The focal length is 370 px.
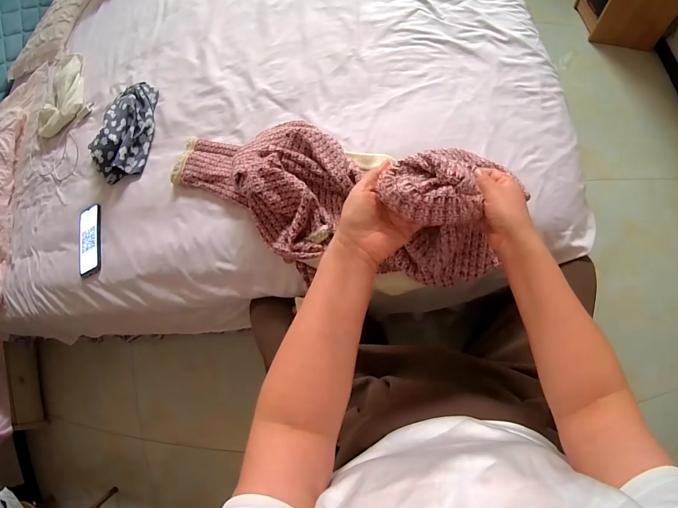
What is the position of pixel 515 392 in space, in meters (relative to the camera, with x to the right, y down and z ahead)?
(0.251, 0.207, 0.470)

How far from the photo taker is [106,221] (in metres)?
0.735

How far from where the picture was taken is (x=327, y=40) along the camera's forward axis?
717 mm

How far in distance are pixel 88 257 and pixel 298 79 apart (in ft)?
2.006

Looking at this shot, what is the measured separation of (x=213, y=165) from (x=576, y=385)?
0.676 metres

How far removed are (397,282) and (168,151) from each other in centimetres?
56.5

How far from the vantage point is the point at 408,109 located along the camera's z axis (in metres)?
0.632

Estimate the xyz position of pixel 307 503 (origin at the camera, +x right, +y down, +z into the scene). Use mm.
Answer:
(-35, 193, 241)

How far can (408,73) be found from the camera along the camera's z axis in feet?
2.151

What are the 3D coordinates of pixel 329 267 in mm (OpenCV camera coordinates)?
(-10, 14, 390)

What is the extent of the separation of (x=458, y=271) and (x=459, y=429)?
0.238 m

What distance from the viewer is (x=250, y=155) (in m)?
0.595

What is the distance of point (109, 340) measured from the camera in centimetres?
122.8

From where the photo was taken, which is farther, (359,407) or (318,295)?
(359,407)

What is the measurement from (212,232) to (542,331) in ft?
1.852

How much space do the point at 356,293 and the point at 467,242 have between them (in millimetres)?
201

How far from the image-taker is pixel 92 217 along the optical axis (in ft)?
2.435

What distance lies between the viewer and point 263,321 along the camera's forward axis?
2.220 feet

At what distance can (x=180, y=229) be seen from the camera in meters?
0.674
